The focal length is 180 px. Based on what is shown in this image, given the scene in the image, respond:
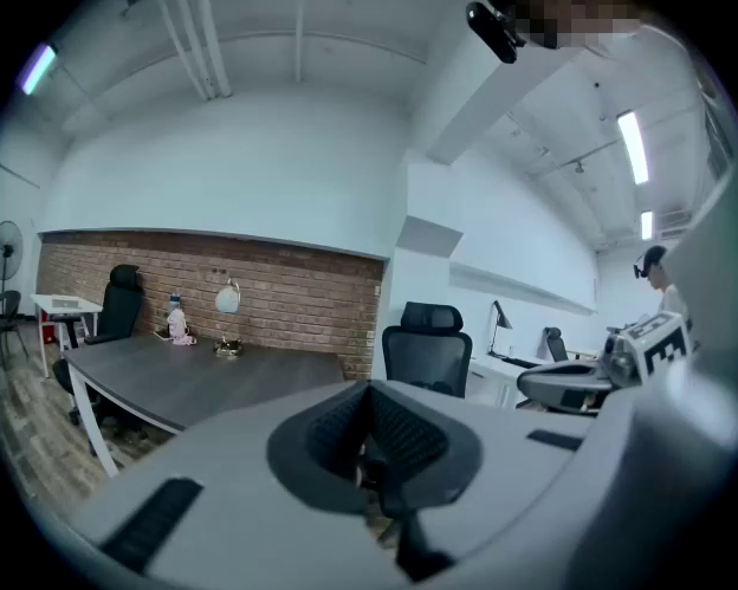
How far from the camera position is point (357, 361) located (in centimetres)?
117.5

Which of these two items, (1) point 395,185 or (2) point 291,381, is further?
(1) point 395,185

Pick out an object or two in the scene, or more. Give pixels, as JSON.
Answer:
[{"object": "table", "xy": [170, 376]}]

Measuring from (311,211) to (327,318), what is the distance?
68.4 cm

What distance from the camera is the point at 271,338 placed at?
3.421 ft

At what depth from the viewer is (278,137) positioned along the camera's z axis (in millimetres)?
945

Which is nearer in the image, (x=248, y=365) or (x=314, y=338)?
(x=248, y=365)

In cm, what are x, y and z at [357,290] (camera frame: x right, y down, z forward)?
(-7.6, -3.2, 119.5)

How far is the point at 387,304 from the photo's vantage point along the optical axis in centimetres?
106.9

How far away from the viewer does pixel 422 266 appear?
1098mm

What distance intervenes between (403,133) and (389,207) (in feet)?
2.656

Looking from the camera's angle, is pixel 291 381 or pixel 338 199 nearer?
pixel 291 381

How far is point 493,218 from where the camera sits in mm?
1360

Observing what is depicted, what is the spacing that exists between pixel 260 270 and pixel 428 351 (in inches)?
44.43

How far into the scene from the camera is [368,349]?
3.926ft

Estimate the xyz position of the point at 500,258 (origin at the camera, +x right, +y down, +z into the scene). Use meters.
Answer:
(1.163, -0.323, 1.346)

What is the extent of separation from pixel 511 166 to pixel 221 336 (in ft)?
10.928

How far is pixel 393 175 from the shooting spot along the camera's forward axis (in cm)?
114.4
